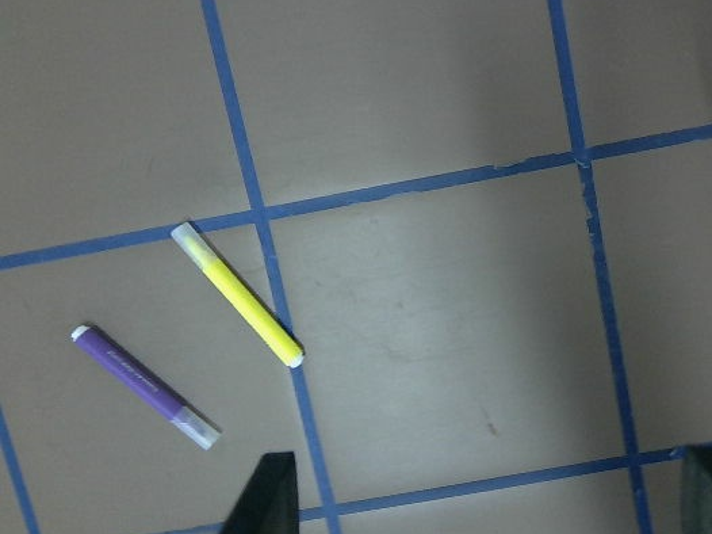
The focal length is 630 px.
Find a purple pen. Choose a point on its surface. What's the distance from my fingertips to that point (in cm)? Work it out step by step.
Where the fingertips would meet: at (485, 462), depth ≈ 16.0 cm
Purple pen: at (110, 355), depth ≈ 47.2 cm
Ahead = object depth − fingertip depth = 47.2 − 16.0 = 31.2 cm
Right of the fingertips ≈ -25.8 cm
Down from the fingertips ≈ 3.2 cm
Total distance = √(ahead² + right² + down²) = √(31.2² + (-25.8)² + 3.2²) = 40.6 cm
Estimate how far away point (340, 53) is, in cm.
44.5
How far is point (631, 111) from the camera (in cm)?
44.8
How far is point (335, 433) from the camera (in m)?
0.487
